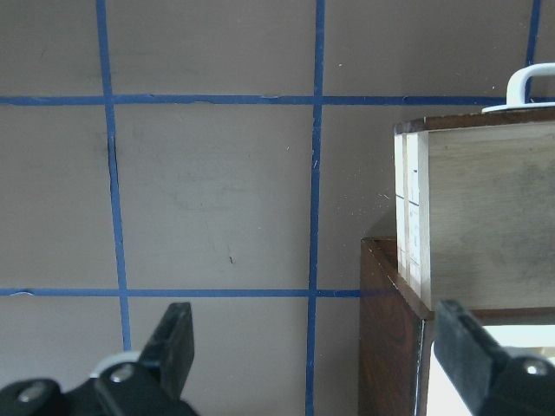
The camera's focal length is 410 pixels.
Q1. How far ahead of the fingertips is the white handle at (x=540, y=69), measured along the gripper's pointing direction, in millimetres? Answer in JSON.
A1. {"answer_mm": 185}

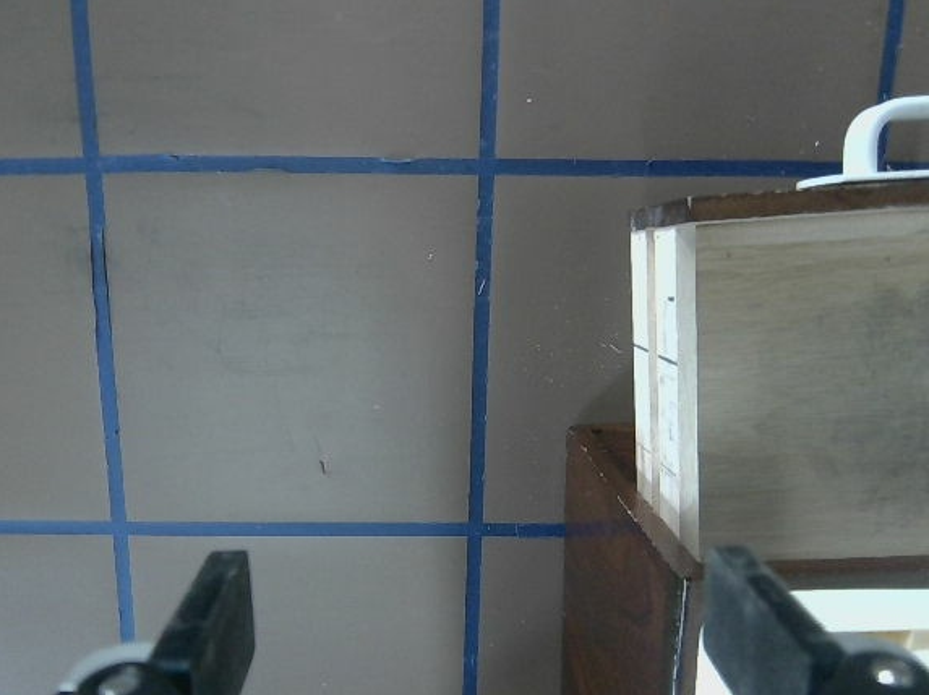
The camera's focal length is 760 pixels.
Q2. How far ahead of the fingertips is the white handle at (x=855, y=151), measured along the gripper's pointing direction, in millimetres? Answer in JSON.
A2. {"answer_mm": 179}

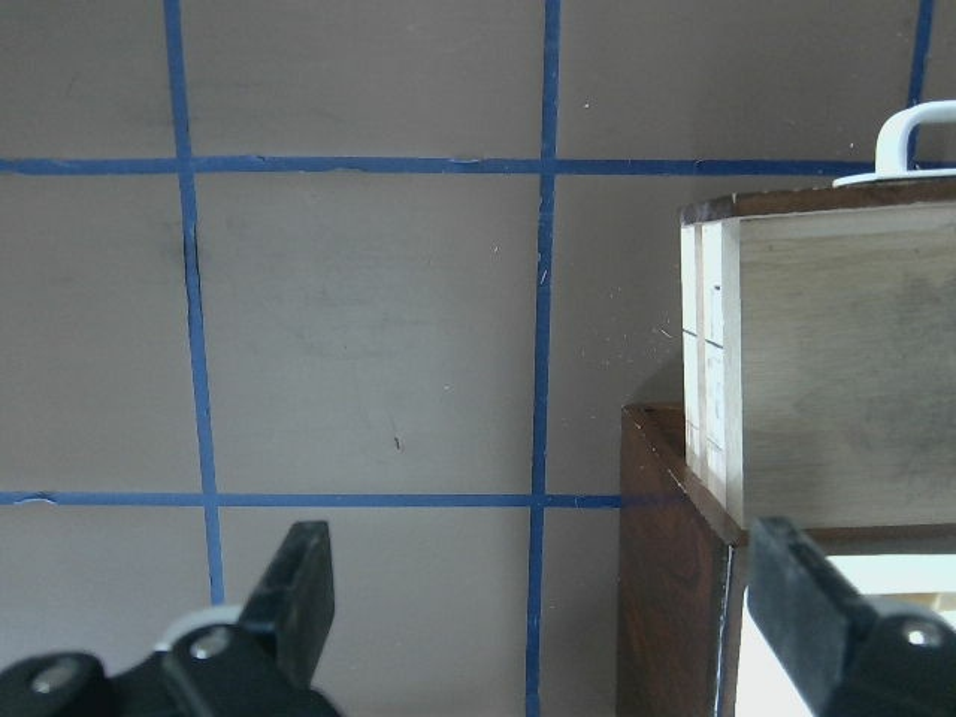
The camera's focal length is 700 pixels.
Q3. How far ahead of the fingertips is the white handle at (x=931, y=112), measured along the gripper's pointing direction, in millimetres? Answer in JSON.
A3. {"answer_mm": 181}

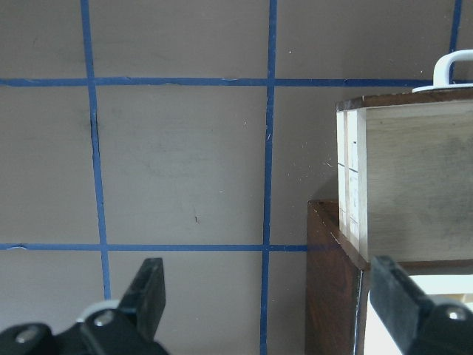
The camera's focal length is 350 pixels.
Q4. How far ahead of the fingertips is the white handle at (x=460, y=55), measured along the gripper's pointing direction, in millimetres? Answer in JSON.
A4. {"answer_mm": 181}

